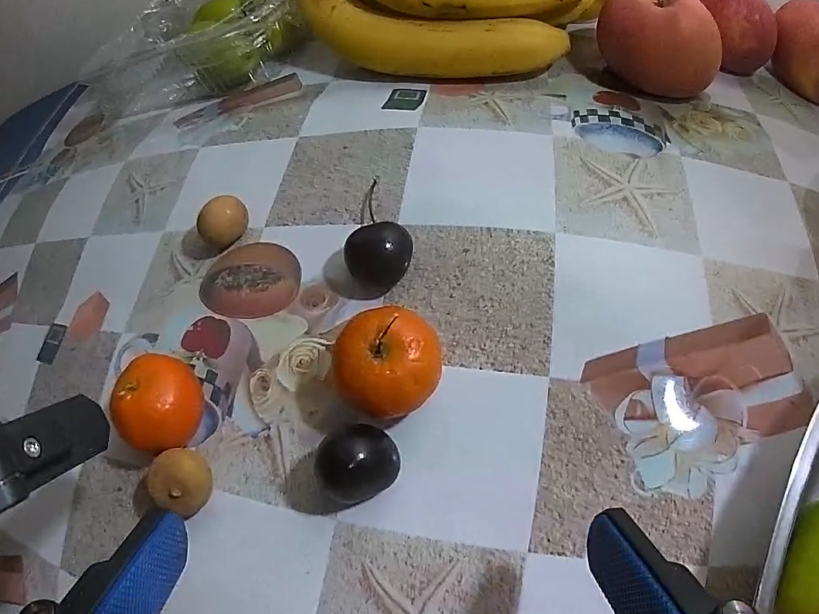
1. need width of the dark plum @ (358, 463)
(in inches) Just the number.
1.1
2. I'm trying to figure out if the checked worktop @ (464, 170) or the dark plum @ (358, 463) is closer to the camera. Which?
dark plum
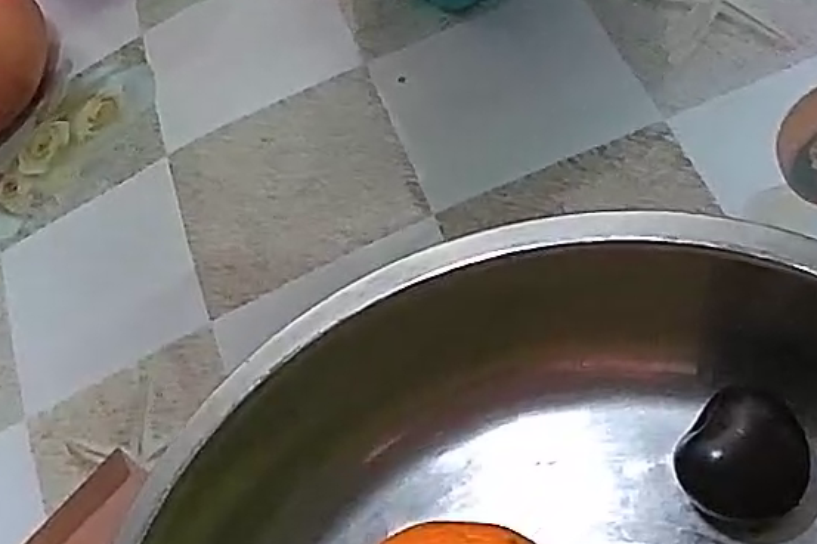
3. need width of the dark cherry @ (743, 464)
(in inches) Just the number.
1.1
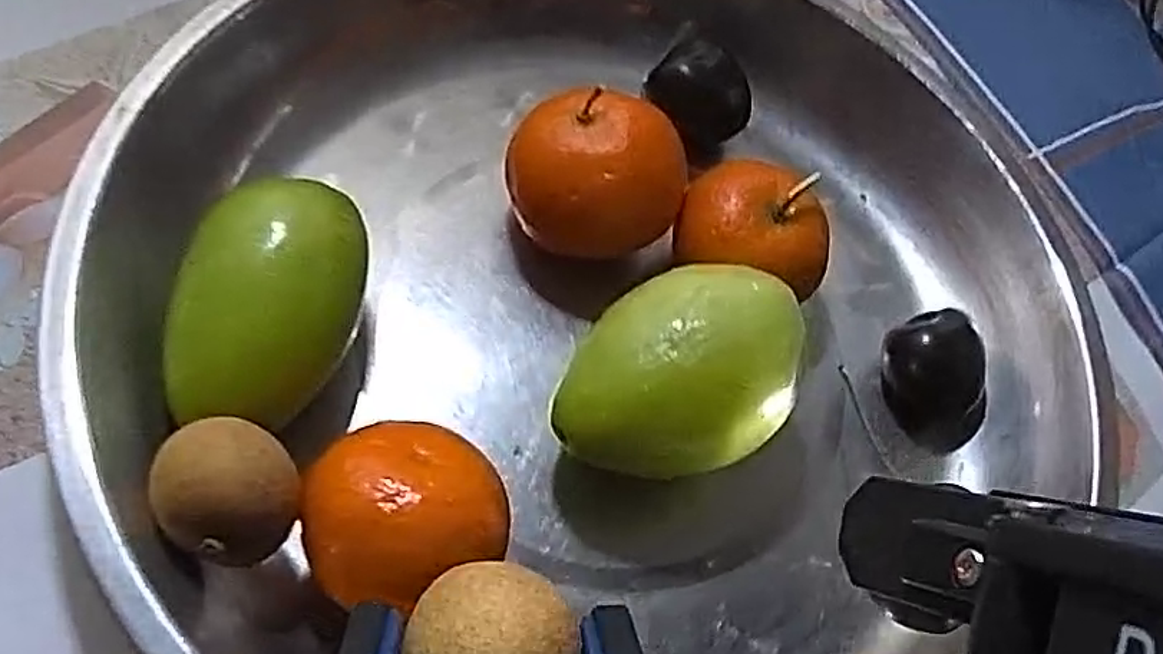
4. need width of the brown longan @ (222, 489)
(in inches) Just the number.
1.0
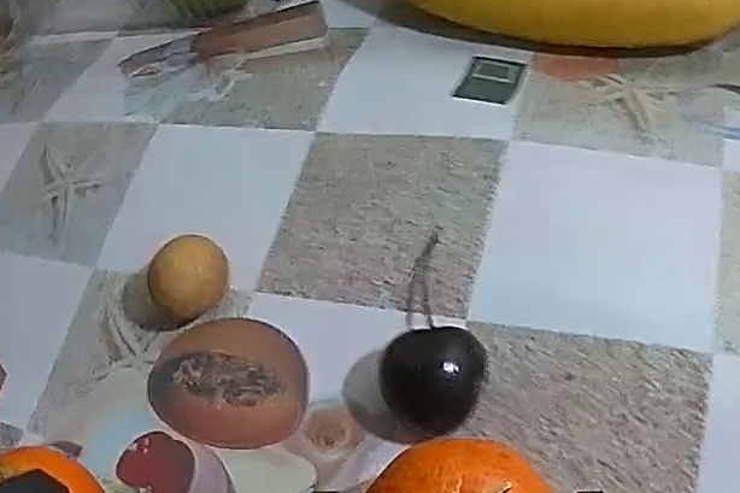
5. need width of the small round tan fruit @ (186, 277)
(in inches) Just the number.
1.0
